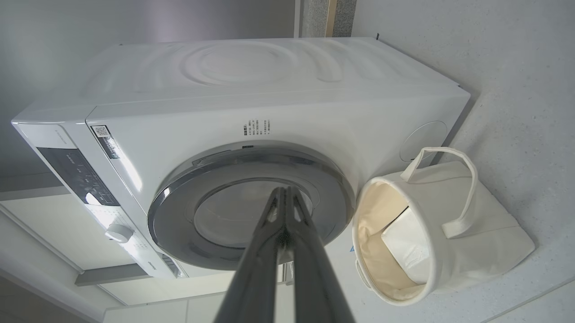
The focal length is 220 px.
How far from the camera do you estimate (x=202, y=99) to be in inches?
14.88

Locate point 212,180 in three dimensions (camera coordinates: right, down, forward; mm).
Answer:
(-135, 37, 406)

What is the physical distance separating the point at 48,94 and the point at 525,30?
85.4 cm

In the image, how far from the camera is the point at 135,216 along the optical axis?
46.5 cm

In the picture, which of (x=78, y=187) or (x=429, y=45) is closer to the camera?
(x=78, y=187)

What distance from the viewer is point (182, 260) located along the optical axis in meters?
0.53

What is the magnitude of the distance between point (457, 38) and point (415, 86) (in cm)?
19.7

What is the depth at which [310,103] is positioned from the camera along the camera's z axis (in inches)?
14.97

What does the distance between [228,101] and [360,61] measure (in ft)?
1.19

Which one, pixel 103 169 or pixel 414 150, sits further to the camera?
pixel 414 150

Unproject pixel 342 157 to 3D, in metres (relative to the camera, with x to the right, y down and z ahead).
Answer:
(0.119, -0.006, 0.463)

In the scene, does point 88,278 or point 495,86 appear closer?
point 495,86

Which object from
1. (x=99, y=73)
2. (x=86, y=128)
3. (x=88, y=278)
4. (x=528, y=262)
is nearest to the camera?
(x=86, y=128)

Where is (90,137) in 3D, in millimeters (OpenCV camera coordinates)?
(-307, -36, 339)

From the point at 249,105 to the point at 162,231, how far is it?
0.31 metres

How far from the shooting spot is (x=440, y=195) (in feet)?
1.30

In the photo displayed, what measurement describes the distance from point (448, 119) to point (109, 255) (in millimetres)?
2356

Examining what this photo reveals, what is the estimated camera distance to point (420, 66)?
0.55 m

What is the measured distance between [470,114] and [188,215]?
642mm

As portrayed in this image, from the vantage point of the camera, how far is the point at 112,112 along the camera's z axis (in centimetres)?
33.9

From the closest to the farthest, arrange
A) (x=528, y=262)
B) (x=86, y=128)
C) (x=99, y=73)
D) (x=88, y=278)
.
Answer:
(x=86, y=128), (x=528, y=262), (x=99, y=73), (x=88, y=278)

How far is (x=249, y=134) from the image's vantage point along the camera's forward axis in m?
0.40

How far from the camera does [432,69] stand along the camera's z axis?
1.755 feet
